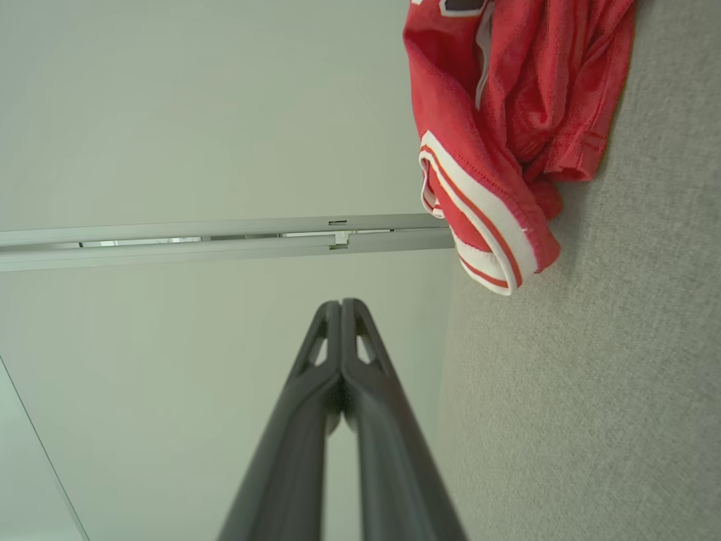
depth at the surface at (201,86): 500 millimetres
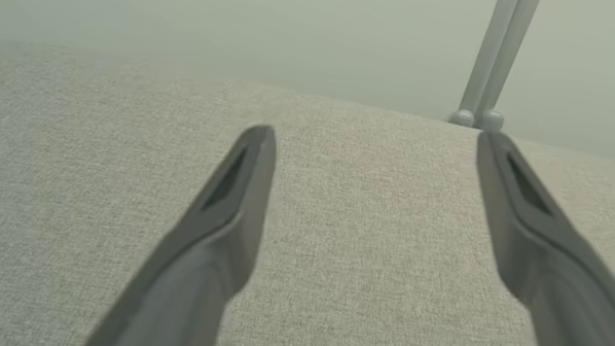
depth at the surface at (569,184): 405 millimetres
